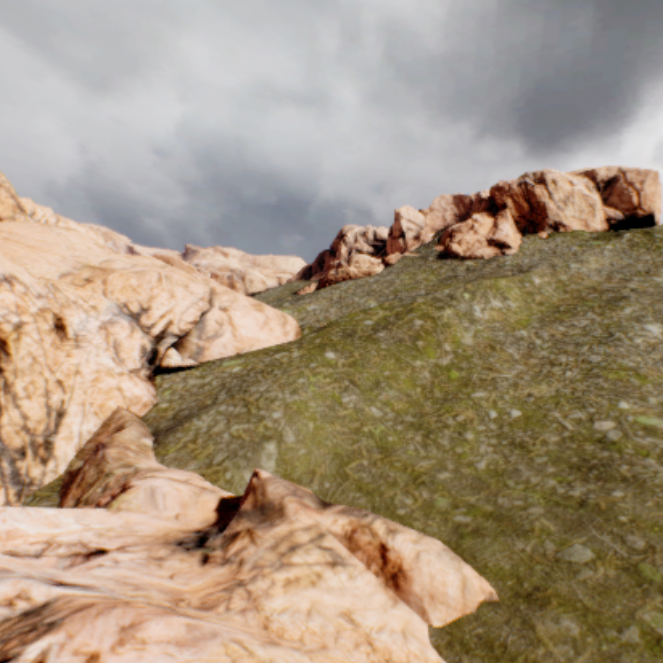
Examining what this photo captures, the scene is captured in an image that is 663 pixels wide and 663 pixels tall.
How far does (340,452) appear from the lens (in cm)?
2966

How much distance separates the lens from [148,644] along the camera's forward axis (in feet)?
33.1

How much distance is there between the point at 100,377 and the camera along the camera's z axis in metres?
34.4

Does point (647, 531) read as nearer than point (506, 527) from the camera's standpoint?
Yes

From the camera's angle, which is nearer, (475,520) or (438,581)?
(438,581)

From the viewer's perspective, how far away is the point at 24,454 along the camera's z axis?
28.5 metres

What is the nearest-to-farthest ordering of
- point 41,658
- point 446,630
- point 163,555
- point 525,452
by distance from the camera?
point 41,658, point 446,630, point 163,555, point 525,452

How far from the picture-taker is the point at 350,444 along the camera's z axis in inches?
1202

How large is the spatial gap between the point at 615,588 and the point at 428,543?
674 centimetres

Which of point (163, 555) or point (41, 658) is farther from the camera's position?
point (163, 555)

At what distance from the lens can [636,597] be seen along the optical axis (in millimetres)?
16218

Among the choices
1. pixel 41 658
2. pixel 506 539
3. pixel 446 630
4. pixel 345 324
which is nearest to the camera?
pixel 41 658

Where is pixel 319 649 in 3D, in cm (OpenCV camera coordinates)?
(-25, 826, 1329)

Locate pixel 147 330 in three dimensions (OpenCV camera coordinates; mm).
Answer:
(-13536, 36, 40488)

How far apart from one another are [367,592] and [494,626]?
440 centimetres

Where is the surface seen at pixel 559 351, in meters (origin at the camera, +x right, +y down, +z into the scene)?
(19.33, 1.77, 41.53)

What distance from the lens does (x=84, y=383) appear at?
3340 cm

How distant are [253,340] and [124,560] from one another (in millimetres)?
30367

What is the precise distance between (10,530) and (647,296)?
2151 inches

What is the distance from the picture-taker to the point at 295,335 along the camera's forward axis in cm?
5145

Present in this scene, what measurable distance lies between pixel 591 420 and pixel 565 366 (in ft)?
29.0

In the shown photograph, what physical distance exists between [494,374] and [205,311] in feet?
80.4

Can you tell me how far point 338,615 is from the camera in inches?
618
